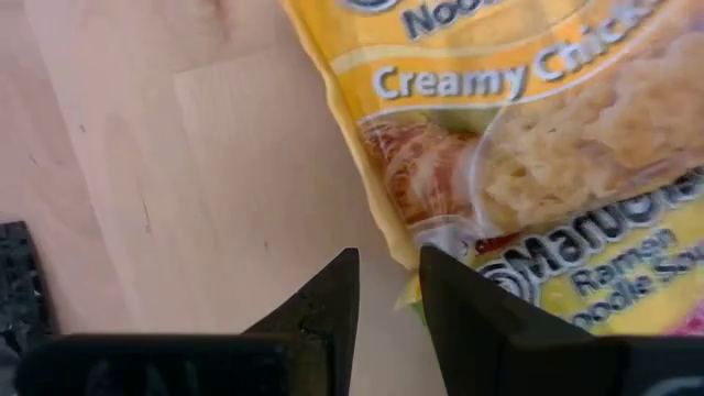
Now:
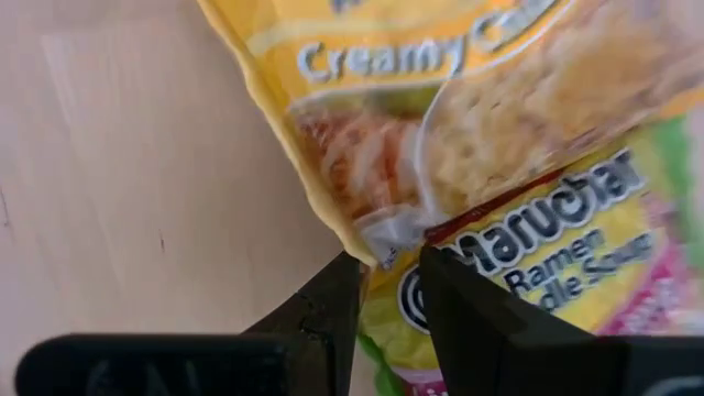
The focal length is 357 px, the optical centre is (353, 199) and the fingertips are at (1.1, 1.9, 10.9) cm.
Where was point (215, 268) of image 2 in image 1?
[309, 269]
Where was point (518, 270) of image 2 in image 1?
[585, 269]
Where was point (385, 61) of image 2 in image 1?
[450, 84]
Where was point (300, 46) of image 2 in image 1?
[376, 69]
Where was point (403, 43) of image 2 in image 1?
[467, 69]
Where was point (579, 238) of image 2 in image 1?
[647, 238]
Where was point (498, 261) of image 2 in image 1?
[565, 261]
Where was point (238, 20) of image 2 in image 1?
[325, 44]
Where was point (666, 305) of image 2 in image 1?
out of view
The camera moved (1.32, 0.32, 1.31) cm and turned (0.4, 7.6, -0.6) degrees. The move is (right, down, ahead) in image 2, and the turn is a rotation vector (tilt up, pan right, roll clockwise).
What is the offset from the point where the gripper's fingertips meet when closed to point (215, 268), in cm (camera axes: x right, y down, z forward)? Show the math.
Same point in image 1: (309, 269)
Lens distortion: small
Without the rotation = (309, 269) rotated by (-0.4, -7.6, 0.6) degrees = (259, 273)
Shift in x = 259 - 215 = 44 px
Pixels from centre = 259 - 353 = -94 px
Depth = (focal length * move right - pixels from centre * move ahead) / shift = (357 * 1.32 - (-94) * 1.31) / 44 = (471.24 - (-123.14)) / 44 = 594.38 / 44 = 13.5 cm
Right of the camera = (x - centre x) * depth / focal length = (215 - 353) * 13.5 / 357 = -5.2 cm
Down from the camera = (y - centre y) * depth / focal length = (268 - 199) * 13.5 / 357 = 2.6 cm
Offset = (right, down, depth) - fingertips = (-5.2, 2.6, 13.5) - (1.1, 1.9, 10.9) = (-6.3, 0.7, 2.6) cm
Between the fingers? no
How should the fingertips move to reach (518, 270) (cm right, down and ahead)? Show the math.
Same point in image 1: (585, 269)
Lens distortion: small
Without the rotation = (585, 269) rotated by (-0.4, -7.6, 0.6) degrees = (522, 269)
Shift in x = 522 - 518 = 4 px, too small to triangulate
Estimated depth: about 10.7 cm
Right of the camera = (x - centre x) * depth / focal length = (518 - 353) * 10.7 / 357 = 4.9 cm
Down from the camera = (y - centre y) * depth / focal length = (270 - 199) * 10.7 / 357 = 2.1 cm
Offset = (right, down, depth) - fingertips = (4.9, 2.1, 10.7) - (1.1, 1.9, 10.9) = (3.8, 0.2, -0.2) cm
Between the fingers? maybe
